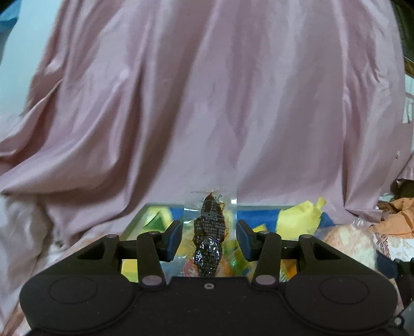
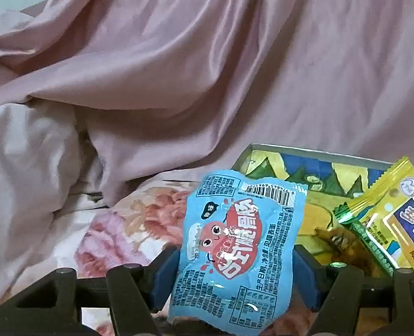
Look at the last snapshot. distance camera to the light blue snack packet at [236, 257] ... 13.7 cm
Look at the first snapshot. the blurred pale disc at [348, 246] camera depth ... 14.4 cm
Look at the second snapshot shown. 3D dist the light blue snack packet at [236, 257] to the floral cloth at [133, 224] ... 20.7 cm
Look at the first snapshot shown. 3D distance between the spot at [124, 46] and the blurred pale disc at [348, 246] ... 53.3 cm
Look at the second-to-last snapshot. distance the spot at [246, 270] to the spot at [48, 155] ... 36.0 cm
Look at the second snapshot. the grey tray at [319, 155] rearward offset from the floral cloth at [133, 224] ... 9.7 cm
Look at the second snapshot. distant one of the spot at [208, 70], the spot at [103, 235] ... The spot at [208, 70]
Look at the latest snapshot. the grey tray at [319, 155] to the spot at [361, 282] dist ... 35.9 cm
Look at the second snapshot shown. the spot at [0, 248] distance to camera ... 26.1 cm
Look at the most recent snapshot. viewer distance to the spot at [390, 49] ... 41.3 cm
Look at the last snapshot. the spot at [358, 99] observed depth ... 46.8 cm
